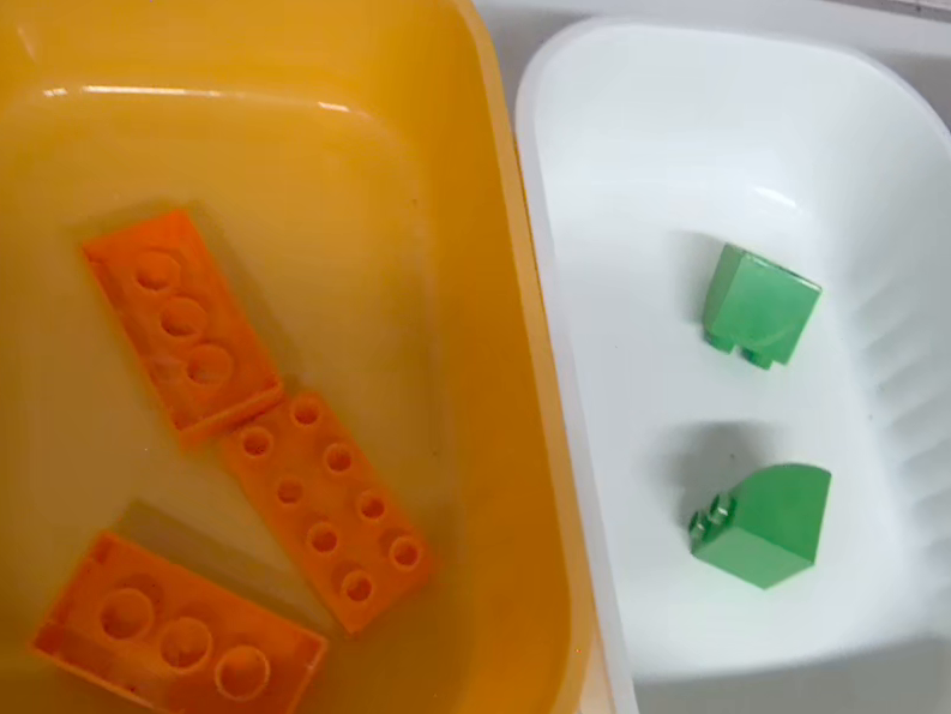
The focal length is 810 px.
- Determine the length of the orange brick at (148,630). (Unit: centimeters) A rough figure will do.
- 6 cm
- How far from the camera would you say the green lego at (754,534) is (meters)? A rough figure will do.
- 0.25 m
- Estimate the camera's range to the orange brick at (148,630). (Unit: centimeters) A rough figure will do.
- 21 cm
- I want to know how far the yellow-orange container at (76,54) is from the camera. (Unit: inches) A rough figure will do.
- 10 in
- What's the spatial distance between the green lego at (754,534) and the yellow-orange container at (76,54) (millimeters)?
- 250 mm
